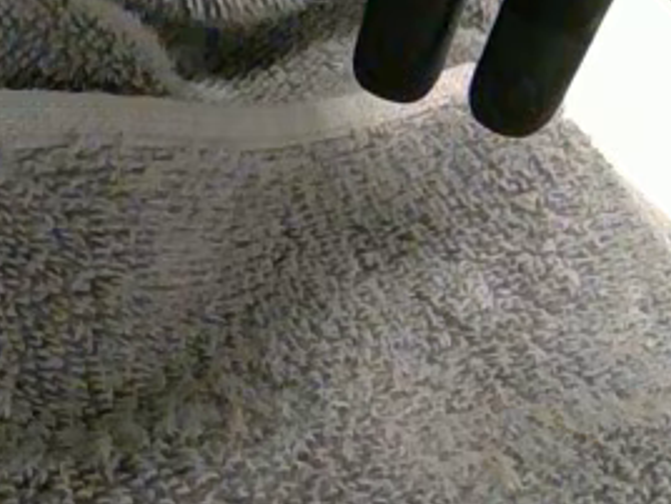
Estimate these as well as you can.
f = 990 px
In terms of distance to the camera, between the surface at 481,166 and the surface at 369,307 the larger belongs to the surface at 481,166.
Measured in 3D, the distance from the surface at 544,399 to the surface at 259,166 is 5.9 cm.
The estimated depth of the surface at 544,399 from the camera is 15.7 cm.
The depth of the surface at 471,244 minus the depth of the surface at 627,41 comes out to -40.6 cm.
